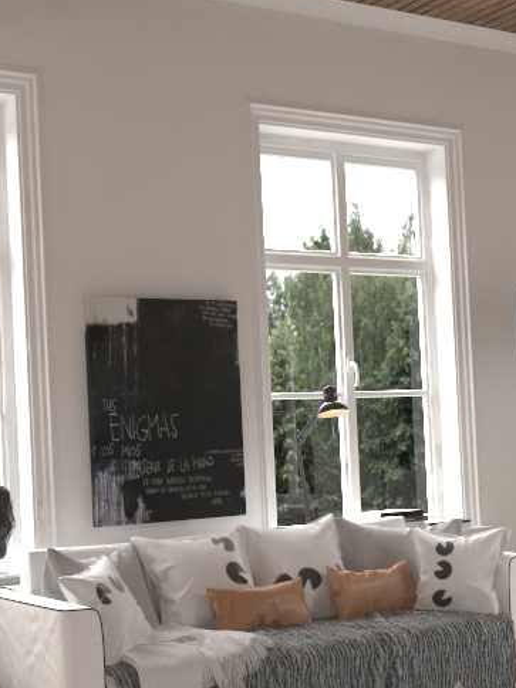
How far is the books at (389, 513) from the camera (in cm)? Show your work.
Endpoints: (361, 516), (426, 514)
Physical size ≈ 30.0 cm
Size in pixels = sqrt((426 - 361)^2 + (516 - 514)^2) = 65 px
Focal length ≈ 1260 px
Distance = focal length * physical size / size in pixels = 1260 * 30.0 / 65 = 581.5 cm
